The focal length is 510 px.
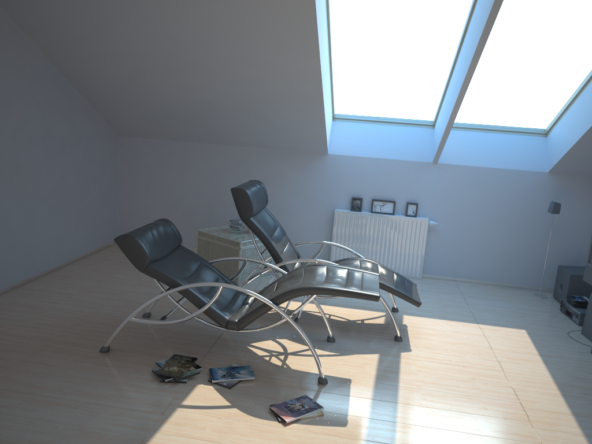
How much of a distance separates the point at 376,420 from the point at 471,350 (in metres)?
1.60

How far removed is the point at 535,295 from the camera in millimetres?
6291

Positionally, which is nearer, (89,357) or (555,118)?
(89,357)

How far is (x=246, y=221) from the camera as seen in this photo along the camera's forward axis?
4701mm

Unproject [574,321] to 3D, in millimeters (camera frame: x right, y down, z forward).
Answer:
(2971, 1056, 5460)

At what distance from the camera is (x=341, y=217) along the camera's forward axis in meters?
6.65

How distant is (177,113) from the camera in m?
6.13

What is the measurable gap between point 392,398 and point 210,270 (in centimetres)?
182

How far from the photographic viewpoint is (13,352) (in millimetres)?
3886

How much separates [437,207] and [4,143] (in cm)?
492

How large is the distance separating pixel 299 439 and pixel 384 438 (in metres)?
0.53

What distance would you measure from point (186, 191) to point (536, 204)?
4550 millimetres

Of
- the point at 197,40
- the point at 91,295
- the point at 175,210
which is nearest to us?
the point at 197,40

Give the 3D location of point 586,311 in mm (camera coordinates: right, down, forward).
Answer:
(2901, 898, 5120)

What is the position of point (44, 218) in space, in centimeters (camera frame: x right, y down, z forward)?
(-274, -3, 559)

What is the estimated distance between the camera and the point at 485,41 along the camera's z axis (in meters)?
4.19

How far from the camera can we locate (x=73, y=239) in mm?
6197

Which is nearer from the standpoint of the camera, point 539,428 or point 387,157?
point 539,428

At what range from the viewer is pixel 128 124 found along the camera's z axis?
6.63 m

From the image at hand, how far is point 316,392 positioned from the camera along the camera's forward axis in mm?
3639

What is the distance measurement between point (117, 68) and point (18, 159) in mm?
1354

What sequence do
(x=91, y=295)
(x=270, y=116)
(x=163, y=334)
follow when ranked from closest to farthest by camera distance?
(x=163, y=334) < (x=91, y=295) < (x=270, y=116)

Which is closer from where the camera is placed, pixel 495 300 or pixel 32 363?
pixel 32 363
